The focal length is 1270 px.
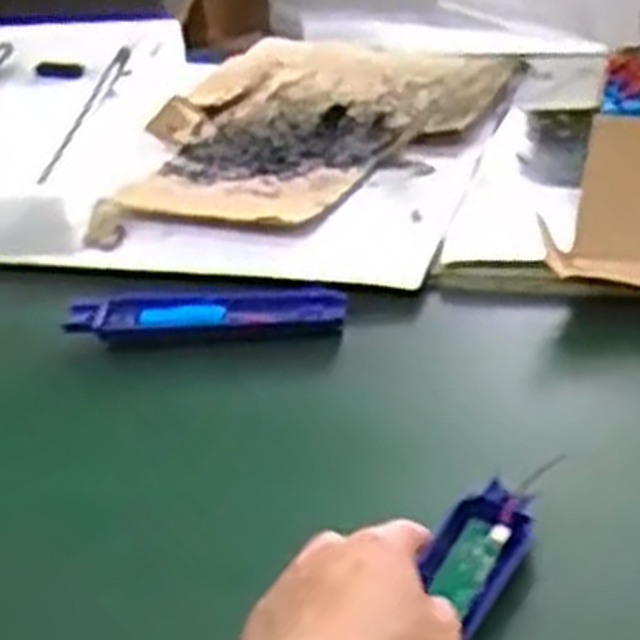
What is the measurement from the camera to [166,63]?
1126 mm

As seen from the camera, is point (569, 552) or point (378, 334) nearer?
point (569, 552)

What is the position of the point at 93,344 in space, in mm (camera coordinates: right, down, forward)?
(-139, 15, 785)

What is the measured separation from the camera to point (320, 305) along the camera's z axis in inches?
31.24

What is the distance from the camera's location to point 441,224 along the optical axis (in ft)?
2.88

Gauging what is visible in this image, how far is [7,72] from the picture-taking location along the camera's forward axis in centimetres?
116.0

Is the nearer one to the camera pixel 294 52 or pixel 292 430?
pixel 292 430

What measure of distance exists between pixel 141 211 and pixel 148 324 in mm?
165

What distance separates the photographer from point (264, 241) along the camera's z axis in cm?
87.4

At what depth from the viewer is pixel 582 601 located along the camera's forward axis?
0.60 m

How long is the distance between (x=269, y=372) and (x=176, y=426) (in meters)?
0.07

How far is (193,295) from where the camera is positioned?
2.682 ft

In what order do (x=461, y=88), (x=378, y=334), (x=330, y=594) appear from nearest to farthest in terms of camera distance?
1. (x=330, y=594)
2. (x=378, y=334)
3. (x=461, y=88)

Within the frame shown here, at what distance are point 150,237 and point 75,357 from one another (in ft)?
0.51

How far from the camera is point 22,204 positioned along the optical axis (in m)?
0.92

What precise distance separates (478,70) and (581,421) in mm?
455

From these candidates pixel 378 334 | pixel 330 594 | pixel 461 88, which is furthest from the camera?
pixel 461 88

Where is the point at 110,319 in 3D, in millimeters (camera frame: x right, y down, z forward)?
(-130, 0, 795)

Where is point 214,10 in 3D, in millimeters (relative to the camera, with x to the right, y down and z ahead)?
(-204, -600, 2535)

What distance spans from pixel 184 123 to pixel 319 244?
246 mm

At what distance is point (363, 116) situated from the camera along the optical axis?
103.5 centimetres

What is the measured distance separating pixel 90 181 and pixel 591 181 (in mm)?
373

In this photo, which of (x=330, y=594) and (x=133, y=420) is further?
(x=133, y=420)
